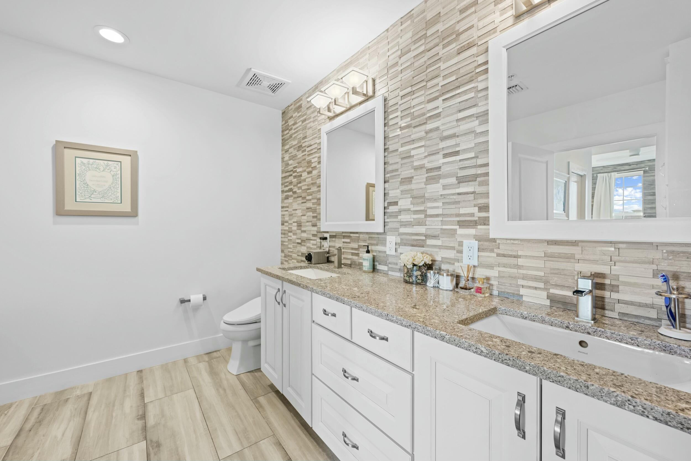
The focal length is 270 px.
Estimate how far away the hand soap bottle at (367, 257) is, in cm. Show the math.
Opposite edges: (368, 245), (367, 272)
Real span ~ 18.5 cm
Apparent span = sqrt((368 - 367)**2 + (272 - 245)**2) = 27 px
Depth = focal length * real span / apparent span = 270 * 18.5 / 27 = 185.0 cm
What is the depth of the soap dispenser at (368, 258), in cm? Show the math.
Opposite edges: (368, 245), (367, 272)
Real span ~ 18.6 cm
Apparent span = sqrt((368 - 367)**2 + (272 - 245)**2) = 27 px
Depth = focal length * real span / apparent span = 270 * 18.6 / 27 = 186.0 cm
